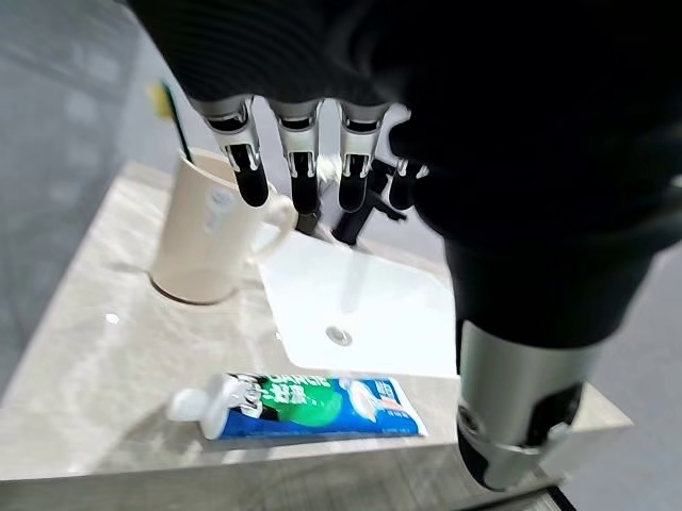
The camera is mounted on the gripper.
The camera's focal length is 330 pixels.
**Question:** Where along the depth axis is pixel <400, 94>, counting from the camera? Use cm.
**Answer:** 7 cm

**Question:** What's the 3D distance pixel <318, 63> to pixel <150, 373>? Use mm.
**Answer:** 224 mm

